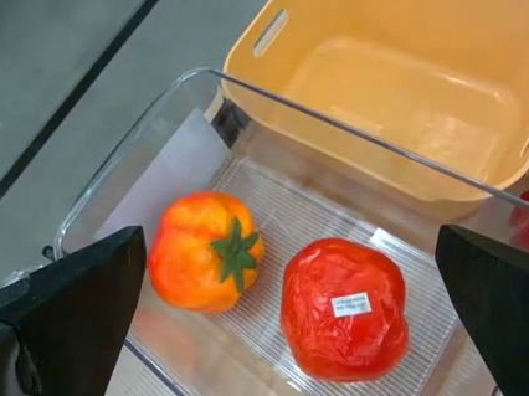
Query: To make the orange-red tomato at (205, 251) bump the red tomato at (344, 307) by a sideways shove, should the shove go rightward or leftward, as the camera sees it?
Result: Rightward.
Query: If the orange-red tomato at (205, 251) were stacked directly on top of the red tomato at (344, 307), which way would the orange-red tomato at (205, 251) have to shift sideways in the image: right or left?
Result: Right.
